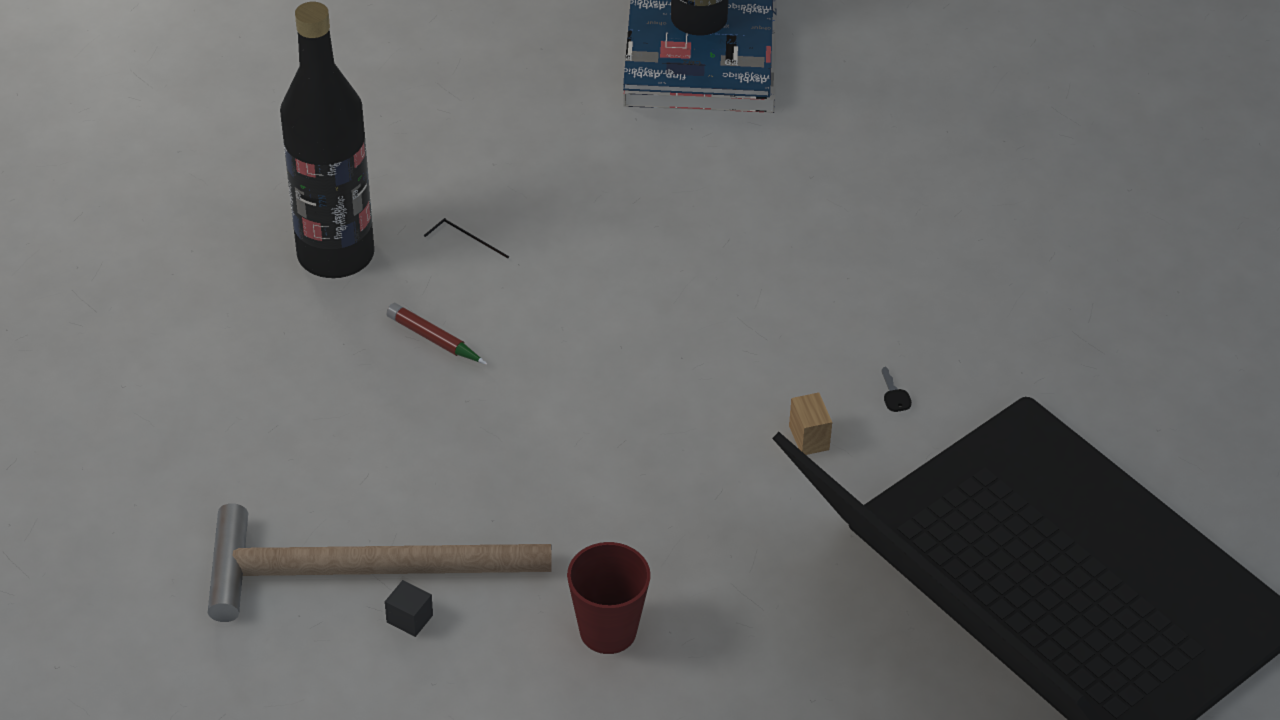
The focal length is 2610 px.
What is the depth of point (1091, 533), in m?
2.311
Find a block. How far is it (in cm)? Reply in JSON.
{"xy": [409, 608], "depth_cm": 222.1}
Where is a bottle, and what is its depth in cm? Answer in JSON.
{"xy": [326, 156], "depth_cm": 240.7}
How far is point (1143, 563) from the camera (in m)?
2.289
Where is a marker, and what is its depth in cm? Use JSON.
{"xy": [431, 332], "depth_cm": 246.0}
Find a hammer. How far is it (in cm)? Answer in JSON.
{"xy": [347, 560], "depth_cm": 226.4}
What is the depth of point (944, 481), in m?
2.349
